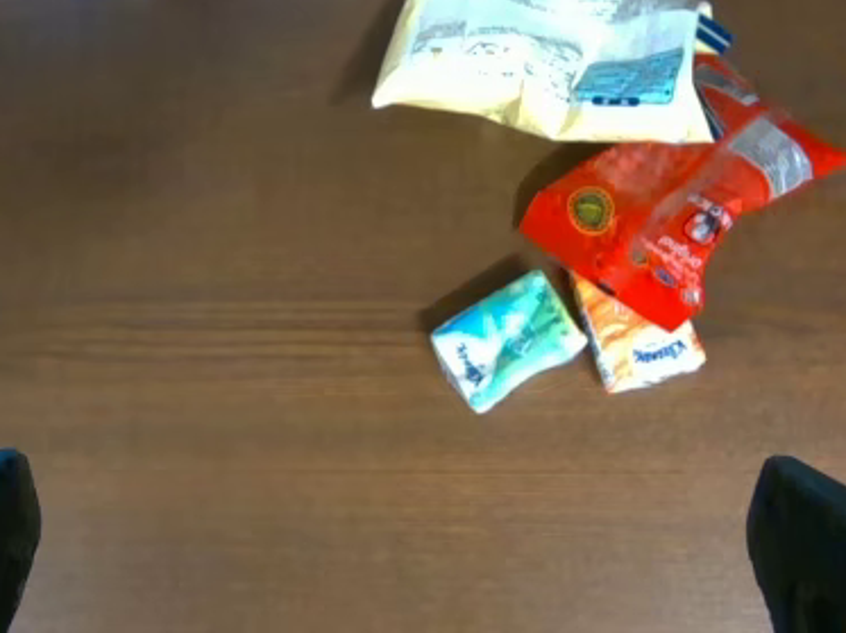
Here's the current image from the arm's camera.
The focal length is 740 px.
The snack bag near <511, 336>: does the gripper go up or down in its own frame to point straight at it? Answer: Down.
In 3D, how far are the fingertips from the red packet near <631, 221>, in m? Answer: 0.339 meters.
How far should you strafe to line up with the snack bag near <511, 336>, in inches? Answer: Right by 2.6 inches.
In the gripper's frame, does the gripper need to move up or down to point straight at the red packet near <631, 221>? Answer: Down.
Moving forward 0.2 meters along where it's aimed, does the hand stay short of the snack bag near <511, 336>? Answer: Yes.
